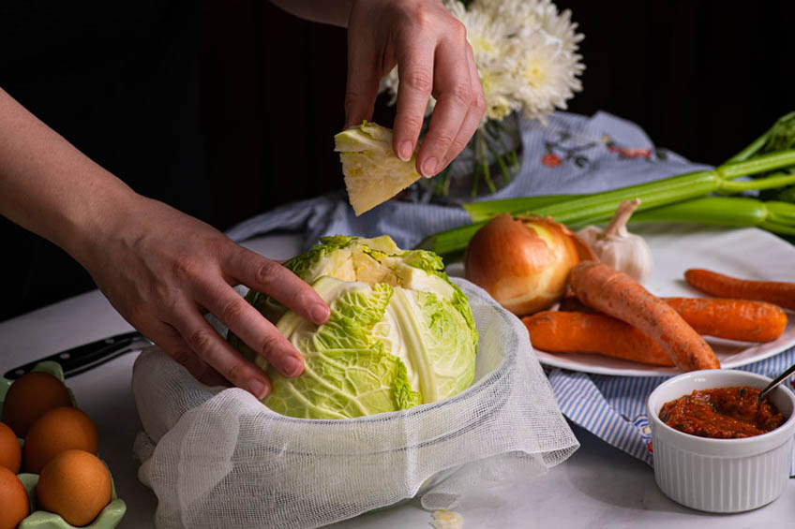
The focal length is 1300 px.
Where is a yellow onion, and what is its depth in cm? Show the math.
Pixel: (523, 261)
Edge pixels: (464, 264), (594, 257)
Apparent span = sqrt((594 - 464)^2 + (264 - 257)^2) = 130 px
Real span: about 10.7 cm
Depth = focal length * real span / apparent span = 1300 * 10.7 / 130 = 107.0 cm
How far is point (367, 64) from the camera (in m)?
0.92
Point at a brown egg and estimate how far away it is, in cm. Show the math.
Pixel: (74, 487)
Edge pixels: (38, 482), (111, 490)
Apparent span = sqrt((111 - 38)^2 + (490 - 482)^2) = 73 px
Real span: about 4.2 cm
Depth = focal length * real span / apparent span = 1300 * 4.2 / 73 = 74.8 cm
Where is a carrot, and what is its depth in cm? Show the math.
Pixel: (719, 317)
Edge pixels: (562, 301), (785, 323)
Apparent span = sqrt((785 - 562)^2 + (323 - 301)^2) = 224 px
Real span: about 17.3 cm
Depth = focal length * real span / apparent span = 1300 * 17.3 / 224 = 100.4 cm
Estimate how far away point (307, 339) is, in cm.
79.9
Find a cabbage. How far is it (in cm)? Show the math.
Pixel: (372, 331)
Edge pixels: (250, 358), (470, 309)
Apparent span = sqrt((470 - 250)^2 + (358 - 309)^2) = 225 px
Real span: about 13.9 cm
Depth = focal length * real span / apparent span = 1300 * 13.9 / 225 = 80.3 cm
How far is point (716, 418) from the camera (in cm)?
82.5
